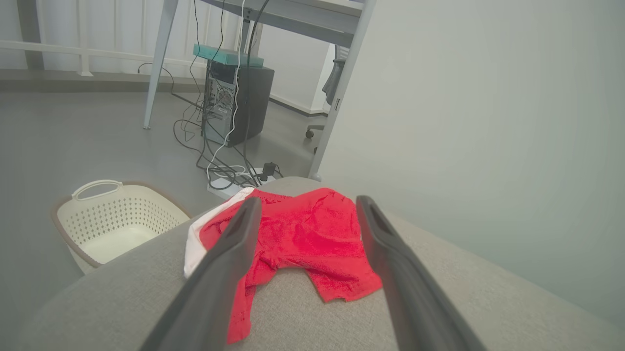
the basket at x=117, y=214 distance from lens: 66.5 cm
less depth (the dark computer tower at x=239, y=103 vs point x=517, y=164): Point x=517, y=164
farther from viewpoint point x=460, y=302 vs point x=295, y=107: Point x=295, y=107
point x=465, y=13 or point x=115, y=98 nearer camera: Point x=465, y=13
